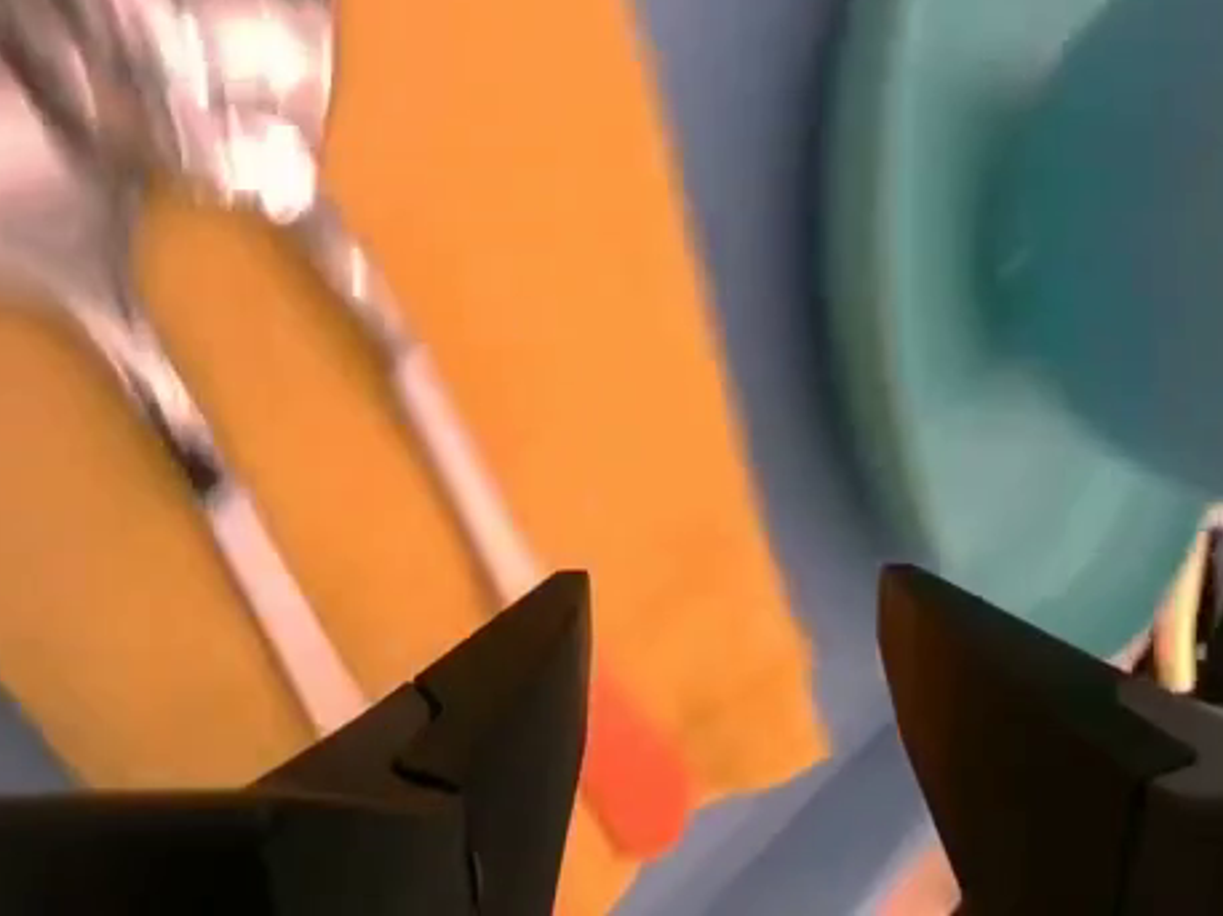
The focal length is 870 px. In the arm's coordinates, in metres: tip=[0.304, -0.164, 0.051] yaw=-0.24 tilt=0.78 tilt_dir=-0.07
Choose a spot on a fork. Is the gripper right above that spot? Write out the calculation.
Fork: at (41, 249)
Spot straight below the gripper: (493, 507)
Error right in the picture ~ -0.058 m
Error up in the picture ~ 0.043 m
Picture right, in the arm's axes = (cos(yaw), sin(yaw)) = (cos(-0.24), sin(-0.24)) = (0.971, -0.238)
Picture up, in the arm's axes = (-sin(yaw), cos(yaw)) = (0.238, 0.971)
Move = error right * picture right + error up * picture up = -0.058 * (0.971, -0.238) + 0.043 * (0.238, 0.971) = (-0.046, 0.056) m
Goal = tip + move = (0.304, -0.164) + (-0.046, 0.056) = (0.258, -0.108) m
Length of the move = sqrt((-0.046)**2 + 0.056**2) = 0.072 m
Lined up (within 0.02 m)? 0.072 >= 0.02, so no
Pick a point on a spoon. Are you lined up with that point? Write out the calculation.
Spoon: at (281, 116)
Spot straight below the gripper: (493, 507)
Error right in the picture ~ -0.028 m
Error up in the picture ~ 0.061 m
Picture right, in the arm's axes = (cos(yaw), sin(yaw)) = (cos(-0.24), sin(-0.24)) = (0.971, -0.238)
Picture up, in the arm's axes = (-sin(yaw), cos(yaw)) = (0.238, 0.971)
Move = error right * picture right + error up * picture up = -0.028 * (0.971, -0.238) + 0.061 * (0.238, 0.971) = (-0.013, 0.066) m
Goal = tip + move = (0.304, -0.164) + (-0.013, 0.066) = (0.291, -0.098) m
Length of the move = sqrt((-0.013)**2 + 0.066**2) = 0.067 m
Lined up (within 0.02 m)? 0.067 >= 0.02, so no
